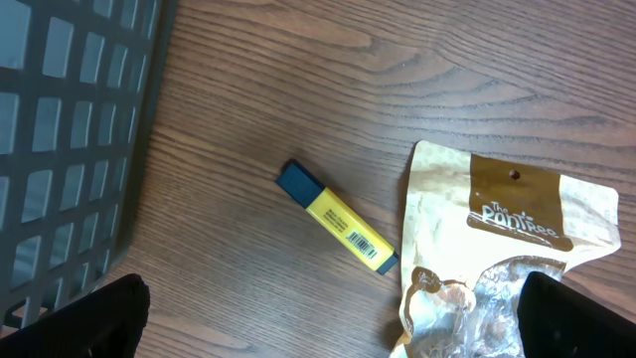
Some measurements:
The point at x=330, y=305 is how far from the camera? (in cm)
I'd say 28.1 centimeters.
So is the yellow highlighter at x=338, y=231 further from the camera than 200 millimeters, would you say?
yes
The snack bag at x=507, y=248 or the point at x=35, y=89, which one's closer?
The point at x=35, y=89 is closer.
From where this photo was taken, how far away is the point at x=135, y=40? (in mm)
Around 200 millimeters.
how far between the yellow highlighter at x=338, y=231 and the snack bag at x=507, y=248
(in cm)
Around 12.1 centimeters.
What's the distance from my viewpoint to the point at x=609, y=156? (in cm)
Depth: 24.4 centimeters.
